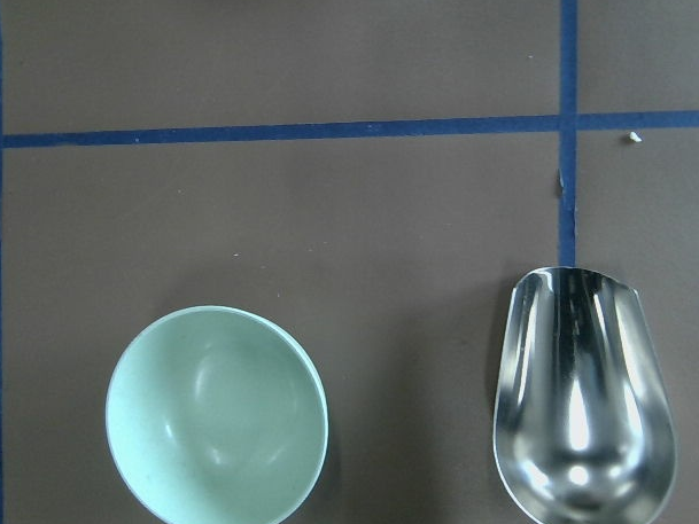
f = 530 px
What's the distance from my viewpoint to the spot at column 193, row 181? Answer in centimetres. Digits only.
36.6
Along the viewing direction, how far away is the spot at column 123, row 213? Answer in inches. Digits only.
14.8
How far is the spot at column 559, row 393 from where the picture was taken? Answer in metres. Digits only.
0.308
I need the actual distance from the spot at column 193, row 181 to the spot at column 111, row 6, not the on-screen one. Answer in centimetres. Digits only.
13.9
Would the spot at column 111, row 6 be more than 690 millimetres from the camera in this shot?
nope
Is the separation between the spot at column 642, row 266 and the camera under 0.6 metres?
yep
